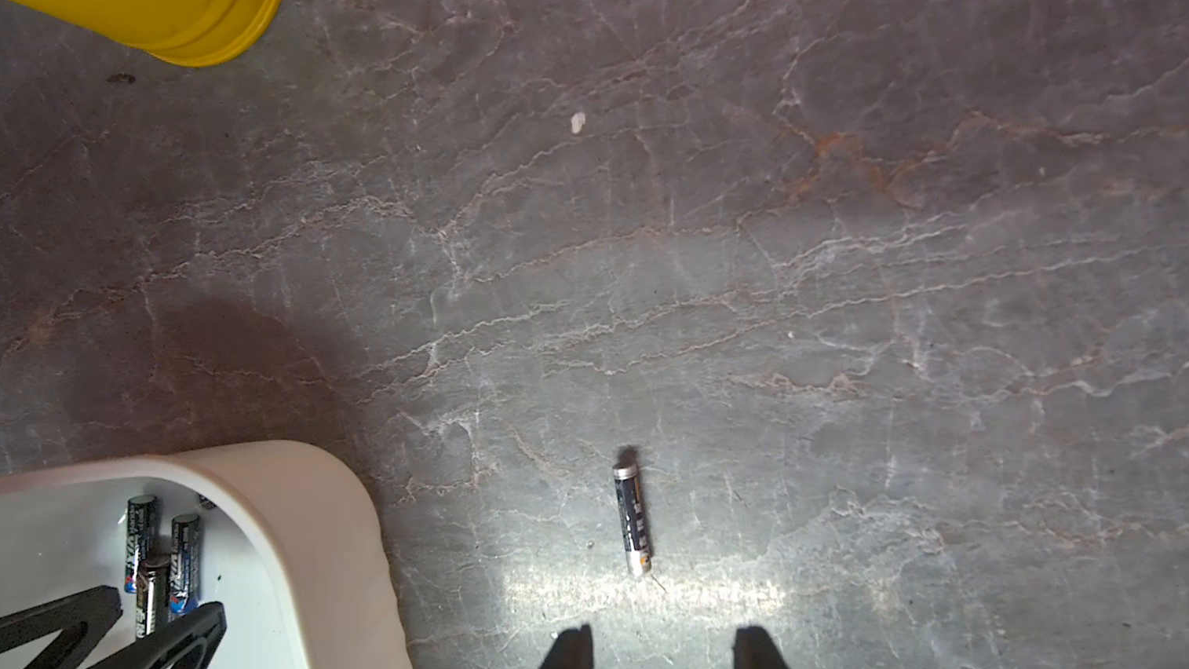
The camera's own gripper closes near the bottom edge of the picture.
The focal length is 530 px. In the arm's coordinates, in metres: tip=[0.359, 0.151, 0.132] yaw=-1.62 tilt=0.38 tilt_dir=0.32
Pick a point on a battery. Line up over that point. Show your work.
Battery: pixel (629, 502)
Going straight down, the gripper lands at: (701, 460)
Error right in the picture ≈ -0.028 m
Error up in the picture ≈ -0.014 m
Picture right, in the arm's axes = (cos(yaw), sin(yaw)) = (cos(-1.62), sin(-1.62)) = (-0.049, -0.999)
Picture up, in the arm's axes = (-sin(yaw), cos(yaw)) = (0.999, -0.049)
Move = error right × picture right + error up × picture up = -0.028 × (-0.049, -0.999) + (-0.014) × (0.999, -0.049) = (-0.013, 0.029) m
Goal = tip + move = (0.359, 0.151) + (-0.013, 0.029) = (0.346, 0.180) m
Length of the move = √((-0.013)² + 0.029²) = 0.032 m
Lined up before moving (within 0.02 m)? 0.032 ≥ 0.02, so no
